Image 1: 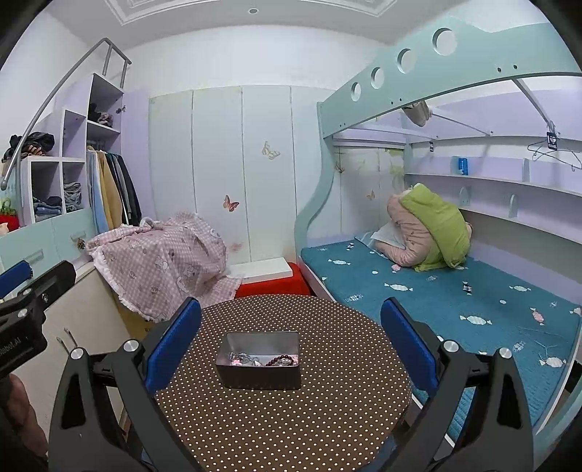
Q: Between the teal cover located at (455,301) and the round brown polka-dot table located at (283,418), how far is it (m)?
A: 1.06 metres
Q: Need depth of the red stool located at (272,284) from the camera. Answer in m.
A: 1.53 metres
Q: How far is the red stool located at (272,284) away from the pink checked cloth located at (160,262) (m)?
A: 0.81 metres
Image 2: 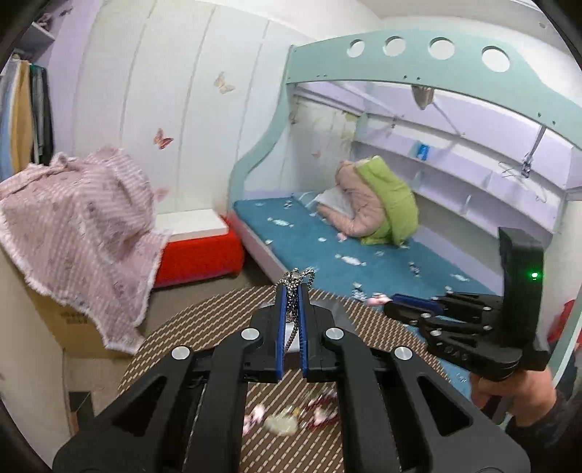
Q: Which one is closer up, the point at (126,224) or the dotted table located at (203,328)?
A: the dotted table located at (203,328)
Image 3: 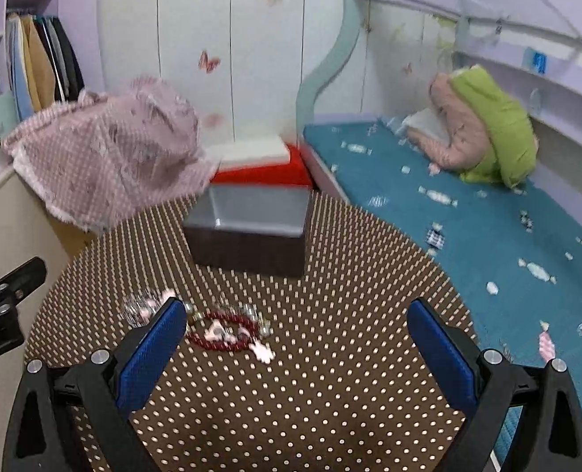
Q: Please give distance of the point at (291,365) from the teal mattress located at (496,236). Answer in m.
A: 0.92 metres
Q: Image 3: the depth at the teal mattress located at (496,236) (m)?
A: 0.78 metres
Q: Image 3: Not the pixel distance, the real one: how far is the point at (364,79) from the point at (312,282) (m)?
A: 1.55 metres
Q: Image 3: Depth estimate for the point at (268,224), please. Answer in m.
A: 0.29 metres
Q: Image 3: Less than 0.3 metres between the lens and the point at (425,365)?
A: yes
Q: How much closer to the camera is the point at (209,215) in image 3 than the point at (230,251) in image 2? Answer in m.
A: 1.05 metres
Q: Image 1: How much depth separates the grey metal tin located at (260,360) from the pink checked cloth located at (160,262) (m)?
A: 0.51 metres
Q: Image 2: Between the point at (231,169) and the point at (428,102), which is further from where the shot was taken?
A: the point at (231,169)
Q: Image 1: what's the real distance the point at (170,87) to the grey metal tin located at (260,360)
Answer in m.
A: 1.96 metres
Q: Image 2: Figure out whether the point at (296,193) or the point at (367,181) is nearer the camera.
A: the point at (367,181)
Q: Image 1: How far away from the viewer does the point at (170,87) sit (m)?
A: 1.32 metres
